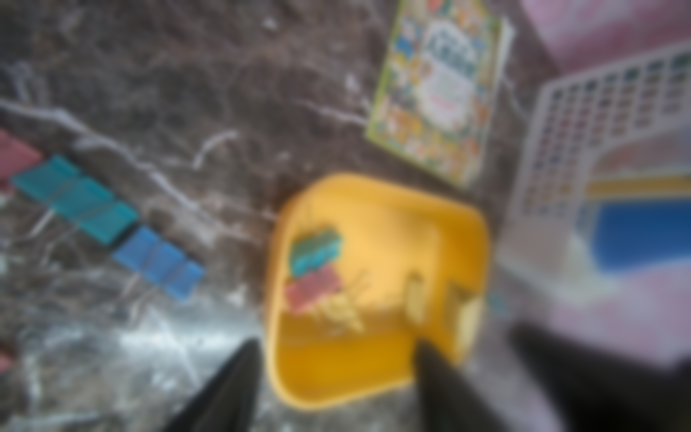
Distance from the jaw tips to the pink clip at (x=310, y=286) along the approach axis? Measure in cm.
~10.7 centimetres
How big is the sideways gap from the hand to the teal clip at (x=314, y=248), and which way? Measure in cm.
2.0 centimetres to the left
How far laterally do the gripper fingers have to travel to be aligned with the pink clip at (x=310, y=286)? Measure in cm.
2.4 centimetres to the left
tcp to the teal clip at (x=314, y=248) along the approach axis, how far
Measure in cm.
~11.7 centimetres
